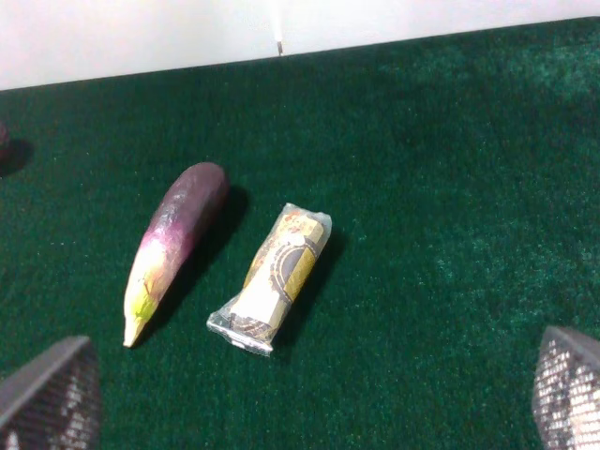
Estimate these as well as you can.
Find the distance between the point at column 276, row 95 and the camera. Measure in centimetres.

60.9 cm

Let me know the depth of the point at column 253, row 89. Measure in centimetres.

62.0 cm

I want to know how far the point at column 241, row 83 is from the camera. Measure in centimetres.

62.9 cm

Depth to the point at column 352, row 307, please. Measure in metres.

0.427 m

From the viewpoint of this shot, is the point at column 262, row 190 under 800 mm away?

Yes

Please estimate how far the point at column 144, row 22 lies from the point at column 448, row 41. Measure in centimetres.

33.7 cm

